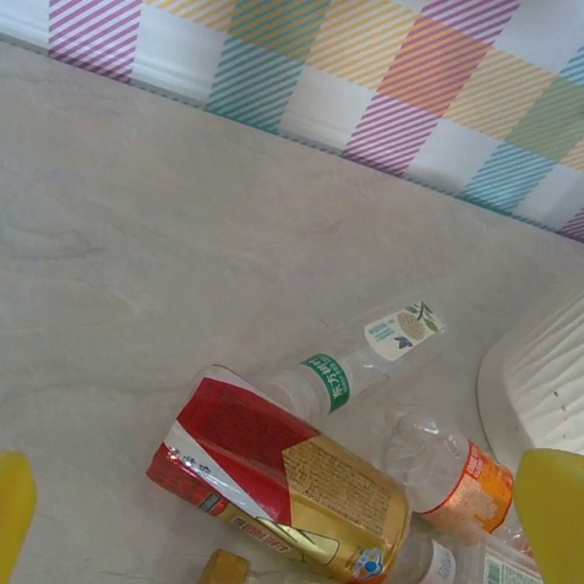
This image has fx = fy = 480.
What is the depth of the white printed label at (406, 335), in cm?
34.5
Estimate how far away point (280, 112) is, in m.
0.56
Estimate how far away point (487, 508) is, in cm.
29.7
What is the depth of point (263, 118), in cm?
56.5
